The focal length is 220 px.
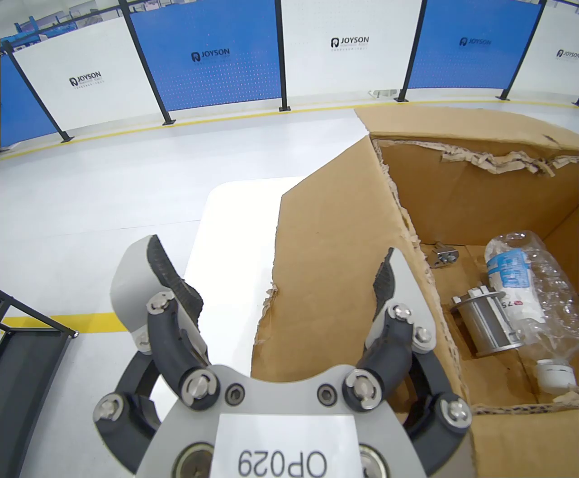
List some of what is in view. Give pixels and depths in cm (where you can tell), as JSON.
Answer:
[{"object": "small metal fitting", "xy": [441, 255], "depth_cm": 28.5}, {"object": "crumpled clear plastic bottle", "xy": [520, 289]}, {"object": "metal cylinder", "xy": [486, 318], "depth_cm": 20.5}]

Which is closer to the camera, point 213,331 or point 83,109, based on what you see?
point 213,331

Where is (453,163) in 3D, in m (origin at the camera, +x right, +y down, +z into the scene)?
(0.183, -0.086, 0.222)

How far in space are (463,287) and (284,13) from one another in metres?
2.89

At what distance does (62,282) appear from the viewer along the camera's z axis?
1.19 metres

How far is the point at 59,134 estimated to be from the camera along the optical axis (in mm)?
2635

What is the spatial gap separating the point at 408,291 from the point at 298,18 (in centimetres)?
298.5

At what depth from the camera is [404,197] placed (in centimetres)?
25.9

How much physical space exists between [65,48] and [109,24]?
58.3 cm

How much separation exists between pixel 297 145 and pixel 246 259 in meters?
1.96

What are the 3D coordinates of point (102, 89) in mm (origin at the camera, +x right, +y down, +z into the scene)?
(-2052, -1767, 2302)

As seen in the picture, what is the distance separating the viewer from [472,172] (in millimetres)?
227

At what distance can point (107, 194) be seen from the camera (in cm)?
171.5

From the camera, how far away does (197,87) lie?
2.40 metres

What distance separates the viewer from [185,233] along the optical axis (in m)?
1.38

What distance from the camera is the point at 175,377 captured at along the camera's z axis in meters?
0.07

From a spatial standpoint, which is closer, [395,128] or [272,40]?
[395,128]
